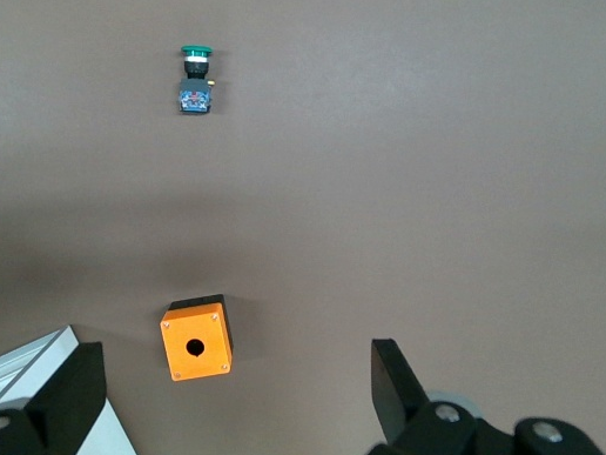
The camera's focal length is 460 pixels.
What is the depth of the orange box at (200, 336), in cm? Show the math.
Real size: about 7.8 cm
Opposite edges: (165, 343), (229, 332)
Apparent size = sqrt((229 - 165)^2 + (343 - 332)^2) = 65 px
Depth = focal length * real size / apparent size = 460 * 7.8 / 65 = 55.2 cm
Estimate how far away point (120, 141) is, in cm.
58.0
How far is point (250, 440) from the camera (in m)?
0.632
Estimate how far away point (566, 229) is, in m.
0.593
